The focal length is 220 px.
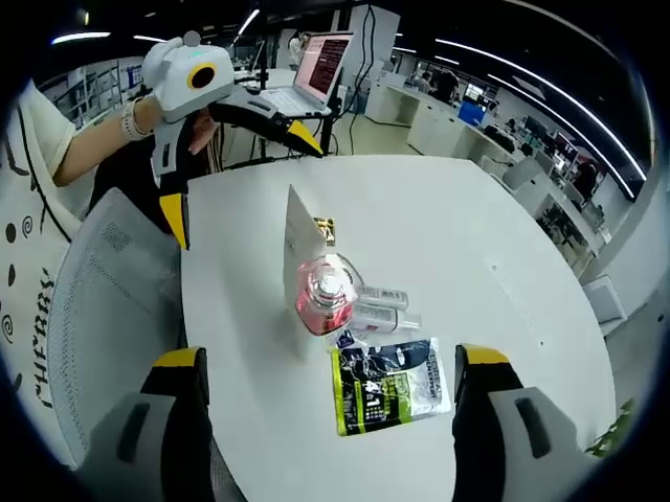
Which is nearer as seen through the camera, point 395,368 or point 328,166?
point 395,368

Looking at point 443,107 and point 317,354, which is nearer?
point 317,354

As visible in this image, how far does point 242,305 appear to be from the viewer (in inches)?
11.15

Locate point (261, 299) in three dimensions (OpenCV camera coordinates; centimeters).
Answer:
(-10.0, 6.8, 29.5)

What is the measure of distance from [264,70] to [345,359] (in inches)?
61.65

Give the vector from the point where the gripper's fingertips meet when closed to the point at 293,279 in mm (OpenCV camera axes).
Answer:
(-46, -29, 69)

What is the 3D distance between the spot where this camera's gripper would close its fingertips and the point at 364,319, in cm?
14.5

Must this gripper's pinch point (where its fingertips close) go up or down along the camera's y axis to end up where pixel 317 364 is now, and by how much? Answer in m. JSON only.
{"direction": "down", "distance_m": 0.086}

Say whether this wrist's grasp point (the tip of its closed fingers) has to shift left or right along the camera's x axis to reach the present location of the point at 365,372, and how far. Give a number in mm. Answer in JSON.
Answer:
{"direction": "right", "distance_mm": 31}

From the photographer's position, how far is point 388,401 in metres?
0.222

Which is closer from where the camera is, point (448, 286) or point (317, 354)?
point (317, 354)

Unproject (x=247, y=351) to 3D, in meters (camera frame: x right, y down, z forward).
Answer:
(-0.107, 0.128, 0.244)

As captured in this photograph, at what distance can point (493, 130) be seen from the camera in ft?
5.533

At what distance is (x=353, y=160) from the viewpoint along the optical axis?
1.967 ft

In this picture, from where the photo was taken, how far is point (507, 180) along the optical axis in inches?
55.58

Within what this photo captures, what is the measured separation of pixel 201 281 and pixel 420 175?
639 mm

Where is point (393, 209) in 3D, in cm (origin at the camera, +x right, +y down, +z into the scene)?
(13.5, -9.2, 47.2)

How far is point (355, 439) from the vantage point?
18.9 cm

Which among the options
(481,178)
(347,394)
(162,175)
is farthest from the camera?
(481,178)

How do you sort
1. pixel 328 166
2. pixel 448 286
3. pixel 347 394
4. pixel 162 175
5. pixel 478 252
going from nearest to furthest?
pixel 162 175 < pixel 347 394 < pixel 448 286 < pixel 478 252 < pixel 328 166

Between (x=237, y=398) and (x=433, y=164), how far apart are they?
85.6cm

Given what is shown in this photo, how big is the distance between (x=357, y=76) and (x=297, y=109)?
3.757 meters

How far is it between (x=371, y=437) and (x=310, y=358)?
5.20 inches

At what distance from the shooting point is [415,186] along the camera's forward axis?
0.562 metres

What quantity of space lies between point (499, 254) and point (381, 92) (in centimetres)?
337.8

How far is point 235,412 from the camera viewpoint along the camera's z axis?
190 mm

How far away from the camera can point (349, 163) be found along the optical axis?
583 millimetres
